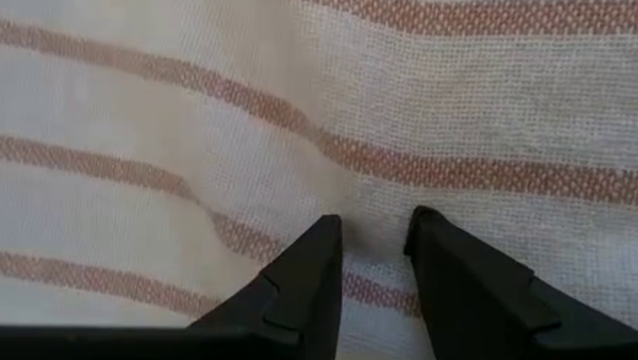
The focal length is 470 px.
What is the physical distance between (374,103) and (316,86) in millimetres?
15

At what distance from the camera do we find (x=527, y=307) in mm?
64

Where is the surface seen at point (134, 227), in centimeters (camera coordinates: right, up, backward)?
(-5.3, -1.3, -13.5)

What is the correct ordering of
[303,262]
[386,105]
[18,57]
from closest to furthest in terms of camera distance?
[303,262], [386,105], [18,57]

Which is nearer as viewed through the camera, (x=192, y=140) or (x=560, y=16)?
(x=560, y=16)

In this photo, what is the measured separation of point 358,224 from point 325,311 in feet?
0.123

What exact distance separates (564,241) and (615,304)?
0.051ft

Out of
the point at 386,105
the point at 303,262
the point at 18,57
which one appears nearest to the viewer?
the point at 303,262

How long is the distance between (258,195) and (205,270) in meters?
0.027

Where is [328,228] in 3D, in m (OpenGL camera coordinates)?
(0.002, -0.010, -0.096)

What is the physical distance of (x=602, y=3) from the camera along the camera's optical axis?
91mm

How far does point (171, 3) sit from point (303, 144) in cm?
5.3

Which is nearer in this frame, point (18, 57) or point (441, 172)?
point (441, 172)

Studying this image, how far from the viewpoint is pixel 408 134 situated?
0.340 ft

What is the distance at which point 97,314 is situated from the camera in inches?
5.38

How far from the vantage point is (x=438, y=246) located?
0.088 m

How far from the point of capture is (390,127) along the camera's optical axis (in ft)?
0.343

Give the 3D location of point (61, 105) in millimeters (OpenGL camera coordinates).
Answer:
(-76, 22, -137)

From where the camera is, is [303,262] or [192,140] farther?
[192,140]

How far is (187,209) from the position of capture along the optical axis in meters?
0.130

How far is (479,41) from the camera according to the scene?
9.8 cm

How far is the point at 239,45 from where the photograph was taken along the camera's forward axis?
119 mm
